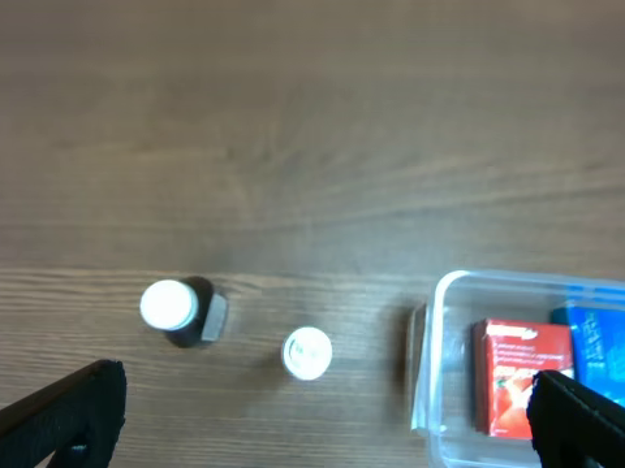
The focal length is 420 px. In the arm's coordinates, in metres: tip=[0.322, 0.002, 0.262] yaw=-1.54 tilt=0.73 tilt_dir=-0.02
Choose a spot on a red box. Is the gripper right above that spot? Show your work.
Red box: at (522, 349)
Going straight down, the gripper lands at: (309, 363)
Gap right in the image: about 0.168 m
Gap up in the image: about 0.012 m
Image right, in the arm's axes = (cos(yaw), sin(yaw)) = (cos(-1.54), sin(-1.54)) = (0.031, -1.000)
Image up, in the arm's axes = (-sin(yaw), cos(yaw)) = (1.000, 0.031)
Move = gap right * image right + gap up * image up = 0.168 * (0.031, -1.000) + 0.012 * (1.000, 0.031) = (0.017, -0.168) m
Goal = tip + move = (0.322, 0.002) + (0.017, -0.168) = (0.339, -0.166) m
Distance to move = sqrt(0.017^2 + (-0.168)^2) = 0.169 m
Lined up (within 0.02 m)? 0.169 >= 0.02, so no
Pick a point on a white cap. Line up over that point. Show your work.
White cap: at (307, 349)
Going straight down, the gripper lands at: (309, 363)
Gap right in the image: about -0.002 m
Gap up in the image: about 0.011 m
Image right, in the arm's axes = (cos(yaw), sin(yaw)) = (cos(-1.54), sin(-1.54)) = (0.031, -1.000)
Image up, in the arm's axes = (-sin(yaw), cos(yaw)) = (1.000, 0.031)
Move = gap right * image right + gap up * image up = -0.002 * (0.031, -1.000) + 0.011 * (1.000, 0.031) = (0.011, 0.002) m
Goal = tip + move = (0.322, 0.002) + (0.011, 0.002) = (0.333, 0.004) m
Distance to move = sqrt(0.011^2 + 0.002^2) = 0.011 m
Lined up before moving (within 0.02 m)? 0.011 < 0.02, so yes
